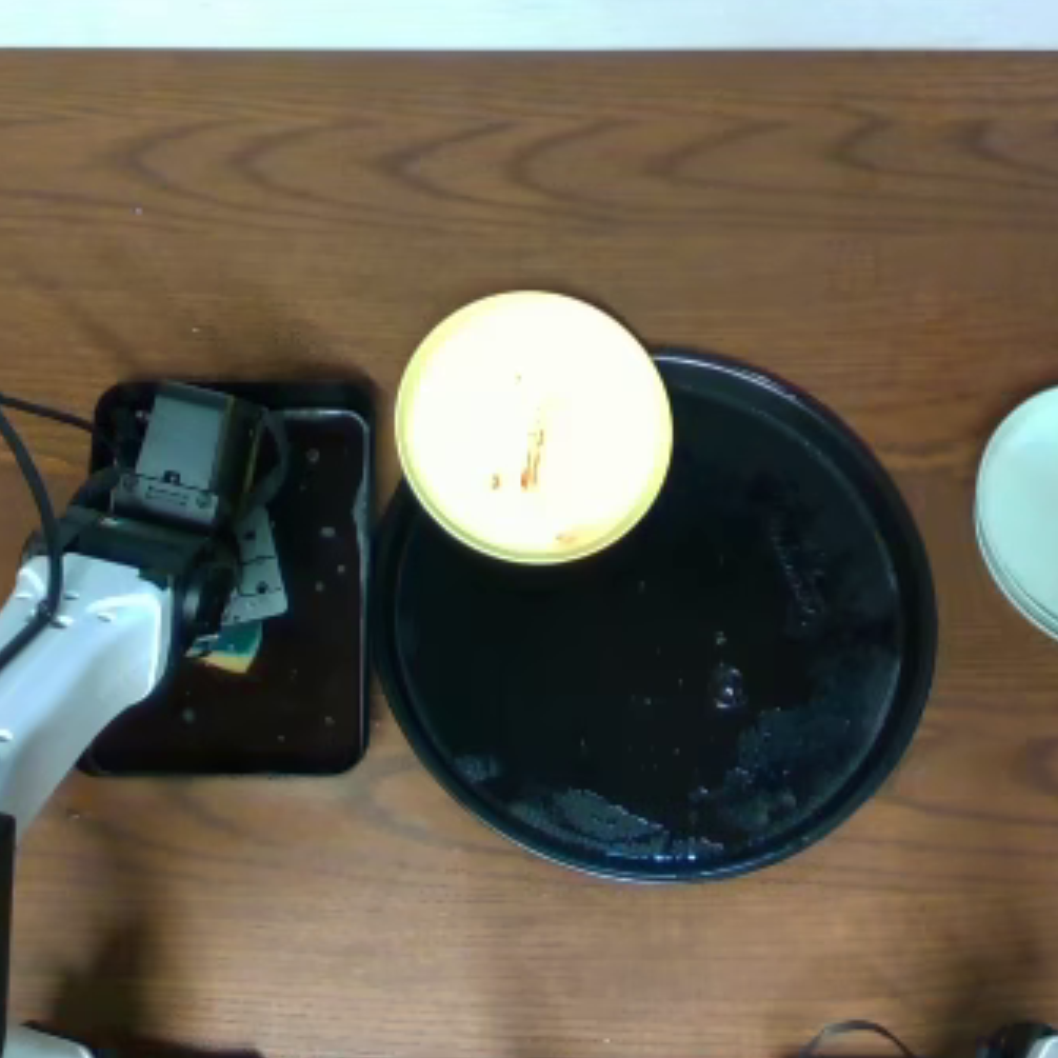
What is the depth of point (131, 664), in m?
0.601
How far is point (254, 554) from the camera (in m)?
0.820
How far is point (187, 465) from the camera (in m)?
0.695
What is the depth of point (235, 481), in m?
0.722
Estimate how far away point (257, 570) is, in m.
0.820
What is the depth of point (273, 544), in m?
0.820
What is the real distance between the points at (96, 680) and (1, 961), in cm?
12.9
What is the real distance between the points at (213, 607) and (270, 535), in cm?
15.0
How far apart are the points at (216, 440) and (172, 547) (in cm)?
7.4
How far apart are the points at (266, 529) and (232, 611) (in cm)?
5.1
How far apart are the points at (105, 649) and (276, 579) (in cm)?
25.0
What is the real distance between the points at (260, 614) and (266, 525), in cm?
5.0
